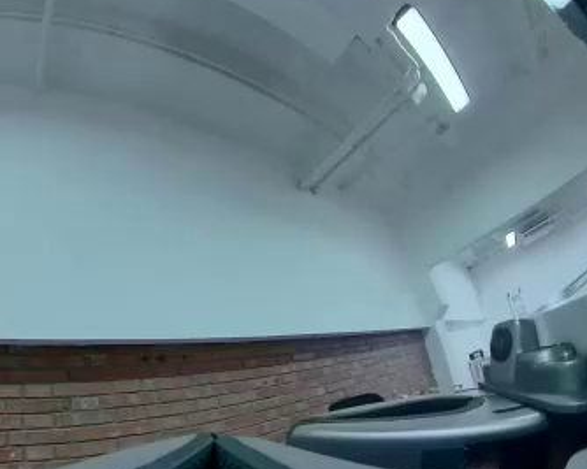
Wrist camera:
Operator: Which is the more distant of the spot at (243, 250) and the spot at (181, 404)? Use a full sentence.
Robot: Between the spot at (243, 250) and the spot at (181, 404), the greater distance from the camera belongs to the spot at (243, 250).
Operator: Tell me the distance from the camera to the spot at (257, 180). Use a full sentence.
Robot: Seen from the camera, the spot at (257, 180) lies at a depth of 7.0 ft.
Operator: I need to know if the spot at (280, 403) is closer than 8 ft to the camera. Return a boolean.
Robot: True
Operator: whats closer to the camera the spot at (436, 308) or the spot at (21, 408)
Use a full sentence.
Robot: Checking the spot at (436, 308) against the spot at (21, 408), the one with less depth is the spot at (21, 408).
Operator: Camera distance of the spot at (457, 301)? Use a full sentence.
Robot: From the lens, the spot at (457, 301) is about 12.2 ft away.
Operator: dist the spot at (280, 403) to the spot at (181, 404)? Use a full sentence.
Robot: The direct distance between the spot at (280, 403) and the spot at (181, 404) works out to 1.9 ft.
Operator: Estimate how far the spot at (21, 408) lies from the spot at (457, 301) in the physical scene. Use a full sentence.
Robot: The 3D distance between the spot at (457, 301) and the spot at (21, 408) comes to 15.3 ft.
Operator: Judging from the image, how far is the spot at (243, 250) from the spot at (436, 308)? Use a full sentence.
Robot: Between the spot at (243, 250) and the spot at (436, 308), the distance is 9.4 ft.
